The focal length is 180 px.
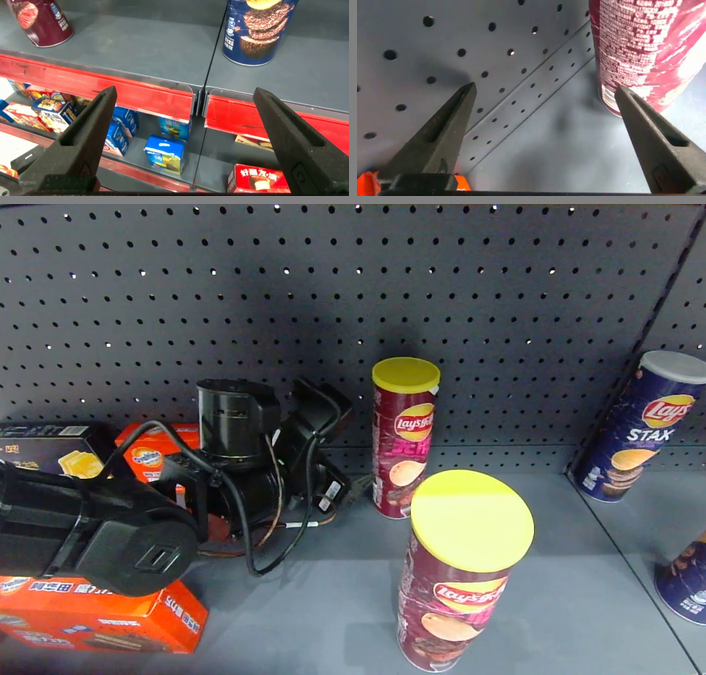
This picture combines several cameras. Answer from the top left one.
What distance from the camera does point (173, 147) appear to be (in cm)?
47.2

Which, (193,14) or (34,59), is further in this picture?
(193,14)

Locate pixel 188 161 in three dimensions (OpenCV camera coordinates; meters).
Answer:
(0.047, 0.203, 0.576)

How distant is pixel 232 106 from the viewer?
0.199 m

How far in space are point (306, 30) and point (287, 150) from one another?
275 mm

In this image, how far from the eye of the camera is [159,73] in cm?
23.3

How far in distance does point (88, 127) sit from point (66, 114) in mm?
535

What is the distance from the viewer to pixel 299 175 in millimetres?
78

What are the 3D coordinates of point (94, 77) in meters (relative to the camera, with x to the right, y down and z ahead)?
(-0.107, -0.028, 0.239)

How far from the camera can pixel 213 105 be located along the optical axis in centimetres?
20.5

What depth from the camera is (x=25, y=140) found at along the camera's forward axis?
0.670m

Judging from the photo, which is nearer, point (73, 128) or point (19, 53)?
point (73, 128)

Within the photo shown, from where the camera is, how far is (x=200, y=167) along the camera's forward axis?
22.16 inches

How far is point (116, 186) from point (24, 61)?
47.6cm

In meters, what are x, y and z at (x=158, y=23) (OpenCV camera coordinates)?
(-0.028, -0.132, 0.315)

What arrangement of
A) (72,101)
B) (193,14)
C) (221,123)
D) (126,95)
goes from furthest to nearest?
(72,101) > (193,14) > (126,95) > (221,123)

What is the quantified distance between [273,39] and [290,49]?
2.58 inches

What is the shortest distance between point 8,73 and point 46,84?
0.261ft

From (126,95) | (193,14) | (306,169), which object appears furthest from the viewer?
(193,14)

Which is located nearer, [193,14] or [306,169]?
[306,169]

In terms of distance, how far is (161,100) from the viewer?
22.4cm

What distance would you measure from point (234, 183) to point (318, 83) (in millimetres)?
332

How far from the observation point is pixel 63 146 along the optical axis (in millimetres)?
74
